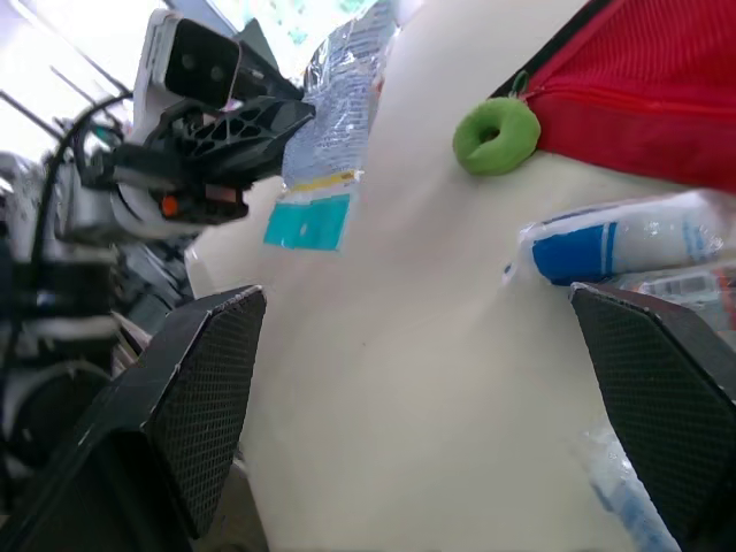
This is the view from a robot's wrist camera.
**Quick sanity check: point <568, 130> more than 36 centimetres out from the camera? Return a boolean.**
false

**Quick sanity check: point <78, 222> more than 50 centimetres out from the camera? Return a boolean.**
false

**Quick sanity check: point <328, 136> more than 8 centimetres out from the camera? Return a boolean.**
true

**Quick sanity check: point <685, 431> more than 2.9 centimetres out from the camera? Return a boolean.**
true

**Quick sanity check: point <672, 510> more than 2.8 centimetres out from the camera? Return a boolean.**
true

